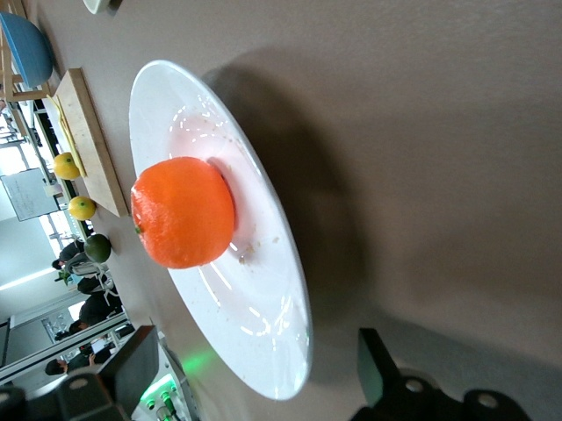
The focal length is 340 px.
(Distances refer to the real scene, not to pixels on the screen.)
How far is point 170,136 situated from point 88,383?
16.9cm

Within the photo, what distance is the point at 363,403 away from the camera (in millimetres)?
184

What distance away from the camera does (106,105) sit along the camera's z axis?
43.6 centimetres

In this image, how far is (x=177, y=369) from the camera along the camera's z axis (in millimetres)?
645

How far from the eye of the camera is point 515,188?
9.2 centimetres

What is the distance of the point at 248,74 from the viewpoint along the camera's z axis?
0.171 m

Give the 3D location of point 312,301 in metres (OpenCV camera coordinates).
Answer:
(0.016, 0.051, 0.193)

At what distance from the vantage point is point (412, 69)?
0.104 meters

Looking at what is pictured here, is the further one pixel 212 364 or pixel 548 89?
pixel 212 364

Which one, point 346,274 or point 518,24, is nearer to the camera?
point 518,24

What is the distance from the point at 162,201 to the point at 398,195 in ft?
0.414

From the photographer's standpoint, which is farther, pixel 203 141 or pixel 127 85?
pixel 127 85

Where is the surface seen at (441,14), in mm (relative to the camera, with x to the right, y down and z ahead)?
(43, -54, 92)

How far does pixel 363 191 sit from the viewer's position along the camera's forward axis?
136mm

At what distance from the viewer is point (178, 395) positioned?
64.8 cm

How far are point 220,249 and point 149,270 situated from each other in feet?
1.318

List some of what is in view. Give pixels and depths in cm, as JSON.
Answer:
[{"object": "orange", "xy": [183, 210], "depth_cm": 19.0}]
